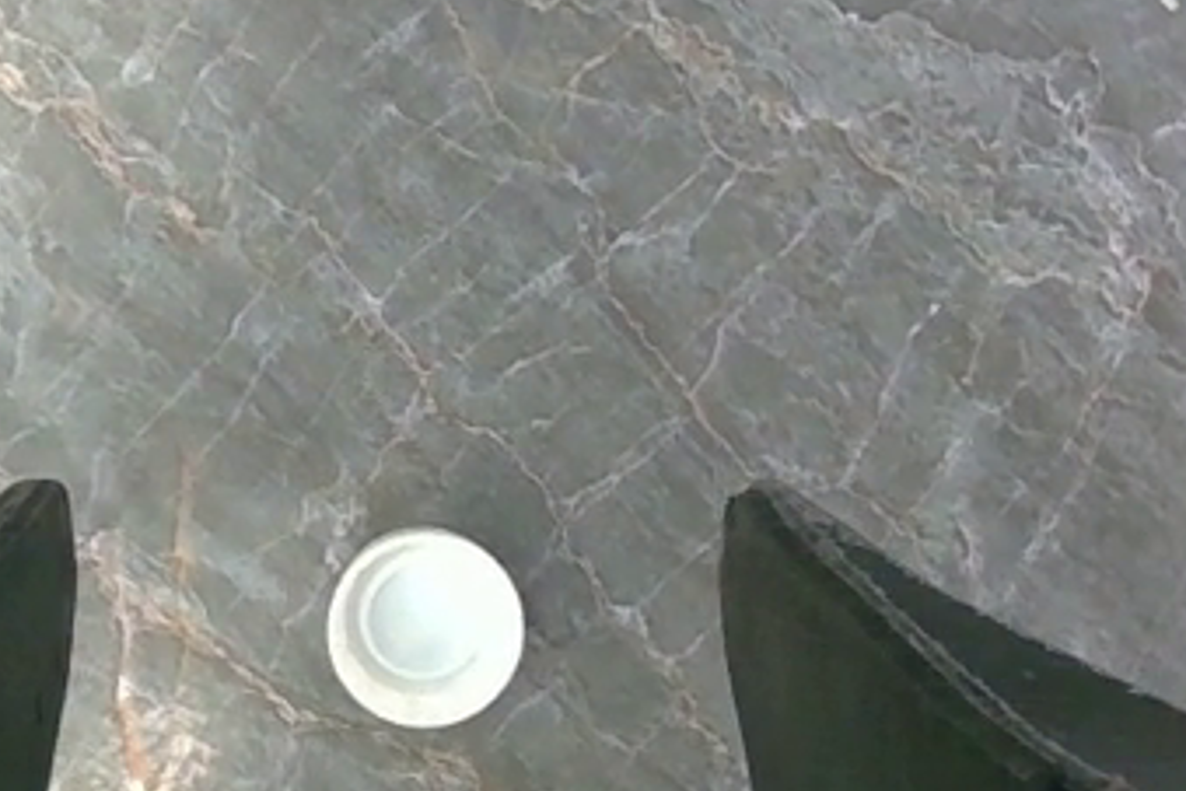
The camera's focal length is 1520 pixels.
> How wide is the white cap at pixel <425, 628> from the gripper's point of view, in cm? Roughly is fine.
3
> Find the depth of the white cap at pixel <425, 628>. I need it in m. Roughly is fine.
0.25
